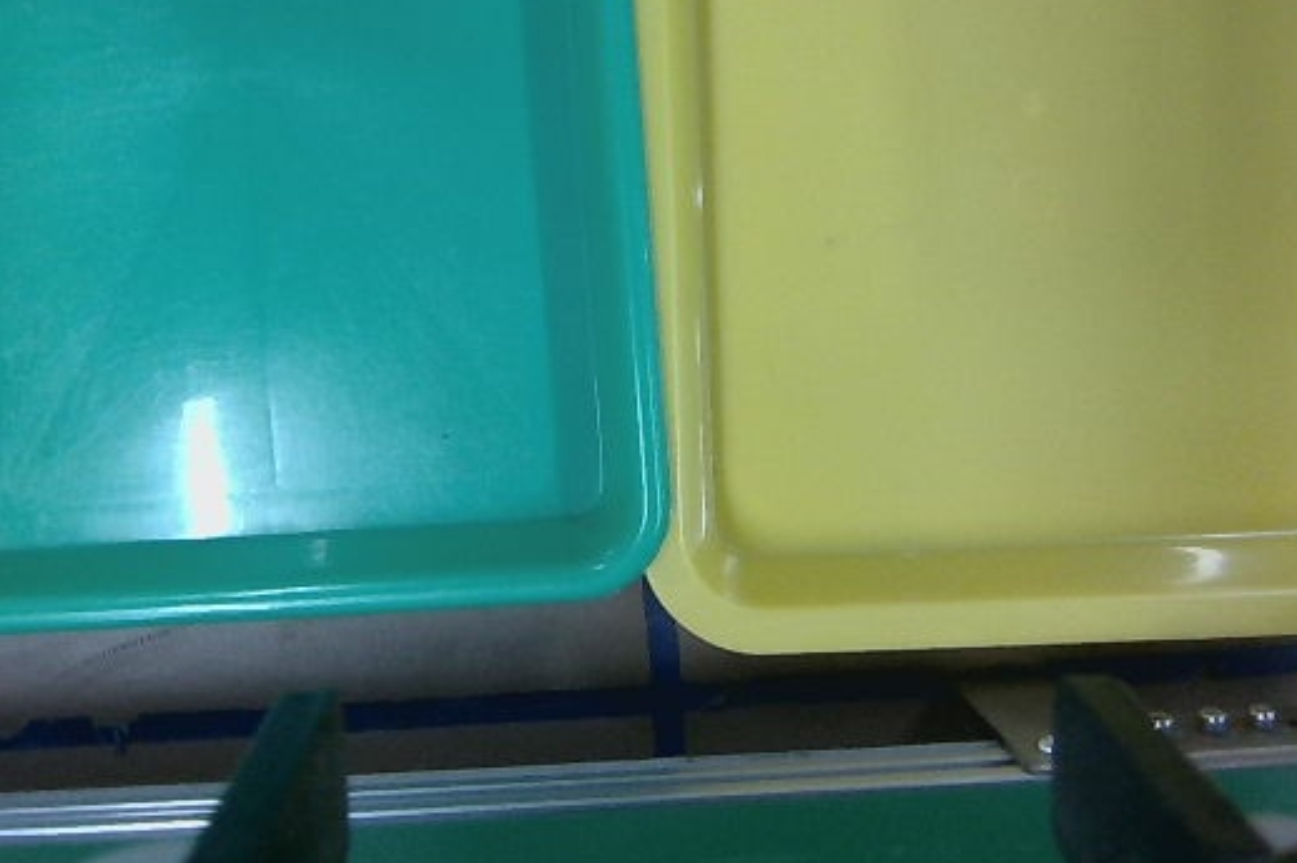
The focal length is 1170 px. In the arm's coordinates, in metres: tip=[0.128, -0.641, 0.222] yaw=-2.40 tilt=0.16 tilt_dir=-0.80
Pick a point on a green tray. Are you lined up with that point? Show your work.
Green tray: at (224, 6)
Where the gripper would land: (651, 514)
Gap right in the image ≈ -0.130 m
Gap up in the image ≈ 0.160 m
Image right, in the arm's axes = (cos(yaw), sin(yaw)) = (cos(-2.40), sin(-2.40)) = (-0.737, -0.675)
Image up, in the arm's axes = (-sin(yaw), cos(yaw)) = (0.675, -0.737)
Move = gap right · image right + gap up · image up = -0.130 · (-0.737, -0.675) + 0.160 · (0.675, -0.737) = (0.204, -0.030) m
Target = tip + move = (0.128, -0.641) + (0.204, -0.030) = (0.332, -0.671) m
Distance to move = √(0.204² + (-0.030)²) = 0.206 m
Lined up (within 0.02 m)? 0.206 ≥ 0.02, so no
